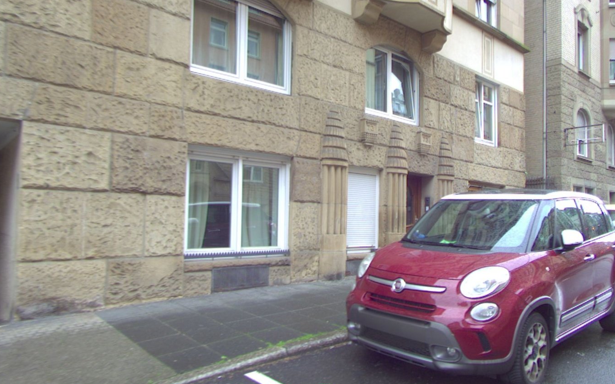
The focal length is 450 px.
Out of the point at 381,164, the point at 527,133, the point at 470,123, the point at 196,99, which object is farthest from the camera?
the point at 527,133

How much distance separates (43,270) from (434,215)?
4717 millimetres

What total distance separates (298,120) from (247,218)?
1936 millimetres

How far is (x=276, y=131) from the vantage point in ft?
25.3

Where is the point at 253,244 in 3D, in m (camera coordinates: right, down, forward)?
(-0.97, 0.90, 8.09)

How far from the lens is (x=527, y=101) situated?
14.0 metres

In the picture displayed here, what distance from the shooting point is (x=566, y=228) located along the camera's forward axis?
169 inches

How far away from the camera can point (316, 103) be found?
8344mm

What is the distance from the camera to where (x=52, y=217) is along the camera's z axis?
18.0 feet

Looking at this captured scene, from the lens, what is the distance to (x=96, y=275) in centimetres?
582

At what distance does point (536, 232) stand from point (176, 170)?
473 cm

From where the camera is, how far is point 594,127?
59.1 ft

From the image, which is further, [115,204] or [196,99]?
[196,99]

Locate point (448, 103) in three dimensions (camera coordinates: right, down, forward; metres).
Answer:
(3.49, -2.11, 11.21)

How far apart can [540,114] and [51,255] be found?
54.3ft

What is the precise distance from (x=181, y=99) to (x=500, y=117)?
389 inches

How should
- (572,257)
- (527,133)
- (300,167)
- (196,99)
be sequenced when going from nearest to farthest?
(572,257), (196,99), (300,167), (527,133)

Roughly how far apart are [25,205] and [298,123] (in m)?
4.38

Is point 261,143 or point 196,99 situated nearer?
point 196,99

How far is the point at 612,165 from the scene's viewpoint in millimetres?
19337

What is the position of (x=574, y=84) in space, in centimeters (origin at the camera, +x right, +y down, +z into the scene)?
(990, -383, 1680)

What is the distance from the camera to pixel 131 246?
20.1 feet

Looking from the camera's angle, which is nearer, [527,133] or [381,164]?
[381,164]
